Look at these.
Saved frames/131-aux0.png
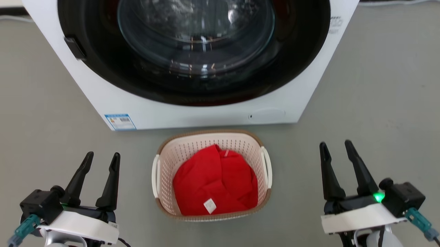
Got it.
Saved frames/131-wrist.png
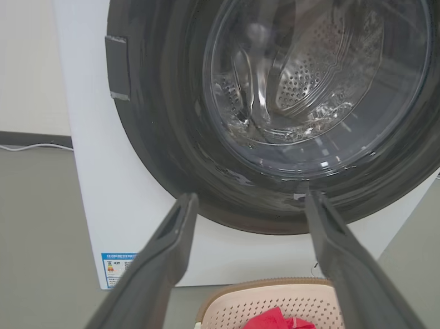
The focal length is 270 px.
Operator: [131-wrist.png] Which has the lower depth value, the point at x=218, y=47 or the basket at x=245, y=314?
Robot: the point at x=218, y=47
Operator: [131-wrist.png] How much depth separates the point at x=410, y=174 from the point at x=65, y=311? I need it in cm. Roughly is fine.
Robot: approximately 13 centimeters
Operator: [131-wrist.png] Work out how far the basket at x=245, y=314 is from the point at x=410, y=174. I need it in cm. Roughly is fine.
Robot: approximately 35 centimeters
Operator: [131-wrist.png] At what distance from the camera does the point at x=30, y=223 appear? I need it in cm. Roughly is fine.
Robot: approximately 65 centimeters
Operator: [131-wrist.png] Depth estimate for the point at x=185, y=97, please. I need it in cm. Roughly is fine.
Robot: approximately 33 centimeters
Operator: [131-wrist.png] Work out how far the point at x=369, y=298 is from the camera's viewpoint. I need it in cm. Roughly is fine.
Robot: approximately 6 centimeters
